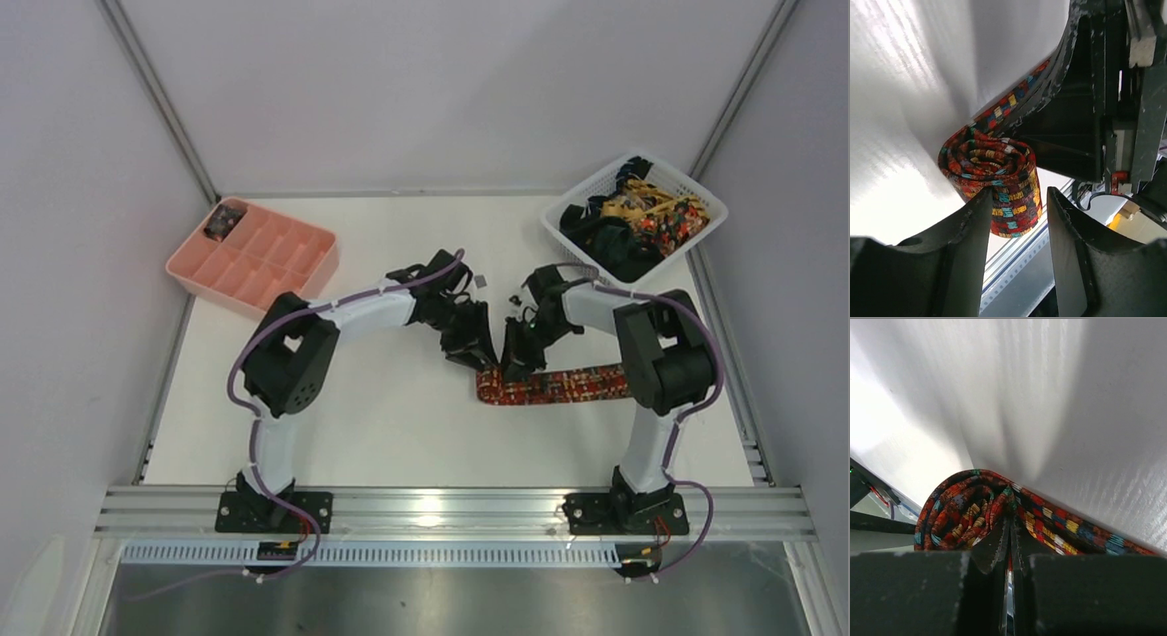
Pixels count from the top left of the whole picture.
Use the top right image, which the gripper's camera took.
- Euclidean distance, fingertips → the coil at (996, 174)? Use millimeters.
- About 16 mm.
